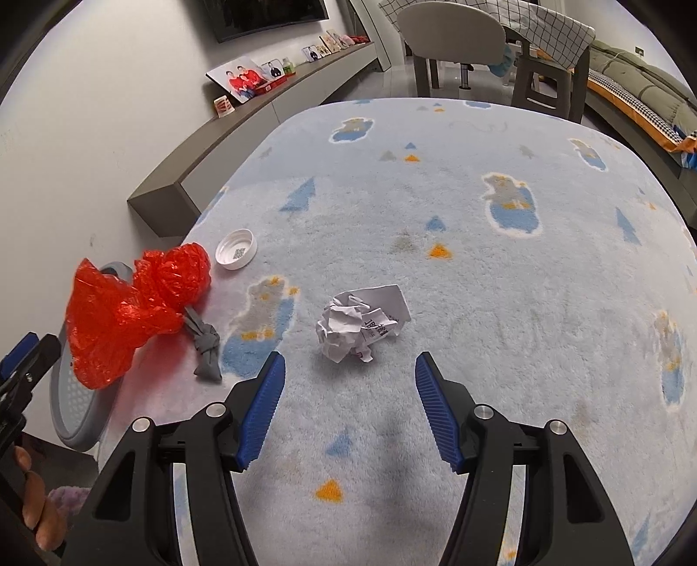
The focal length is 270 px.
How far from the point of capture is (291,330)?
0.581ft

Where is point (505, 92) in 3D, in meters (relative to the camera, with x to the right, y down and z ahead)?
(1.362, -1.799, 1.524)

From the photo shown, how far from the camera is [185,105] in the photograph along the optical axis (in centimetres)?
70.1

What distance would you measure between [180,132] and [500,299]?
1144mm

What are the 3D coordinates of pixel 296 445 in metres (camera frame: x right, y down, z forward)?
(-0.031, 0.086, 0.136)

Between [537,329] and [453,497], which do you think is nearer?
[453,497]

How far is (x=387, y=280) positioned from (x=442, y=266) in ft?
0.133

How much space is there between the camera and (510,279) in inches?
6.38

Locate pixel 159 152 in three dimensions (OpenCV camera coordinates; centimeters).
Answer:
(-69.1, -52.6, 68.0)

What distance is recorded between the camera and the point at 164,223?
27.00 inches

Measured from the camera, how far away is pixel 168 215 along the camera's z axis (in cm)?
64.2

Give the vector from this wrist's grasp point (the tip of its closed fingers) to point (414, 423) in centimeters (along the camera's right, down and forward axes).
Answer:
(3.4, 3.2, 0.2)

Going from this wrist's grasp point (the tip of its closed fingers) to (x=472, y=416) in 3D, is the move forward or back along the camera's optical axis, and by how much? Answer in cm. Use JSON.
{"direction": "back", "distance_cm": 5.8}

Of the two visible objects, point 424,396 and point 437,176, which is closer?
point 424,396

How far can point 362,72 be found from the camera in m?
1.942

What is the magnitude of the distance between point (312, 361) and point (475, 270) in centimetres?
12.5

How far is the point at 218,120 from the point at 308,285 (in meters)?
1.007

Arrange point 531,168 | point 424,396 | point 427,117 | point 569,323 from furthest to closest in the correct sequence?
point 427,117 → point 531,168 → point 569,323 → point 424,396

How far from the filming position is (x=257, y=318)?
0.188m

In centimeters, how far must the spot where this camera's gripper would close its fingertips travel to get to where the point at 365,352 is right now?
2.2

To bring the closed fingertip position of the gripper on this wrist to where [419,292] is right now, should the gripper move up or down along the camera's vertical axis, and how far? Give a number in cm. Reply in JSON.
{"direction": "up", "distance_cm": 4.0}

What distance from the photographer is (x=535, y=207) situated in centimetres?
19.1

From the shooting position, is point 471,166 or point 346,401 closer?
point 346,401

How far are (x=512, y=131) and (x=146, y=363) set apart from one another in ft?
1.664

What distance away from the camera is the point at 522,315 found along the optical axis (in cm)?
14.8

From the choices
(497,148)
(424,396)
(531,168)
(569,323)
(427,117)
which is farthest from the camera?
(427,117)

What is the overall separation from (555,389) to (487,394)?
0.154ft
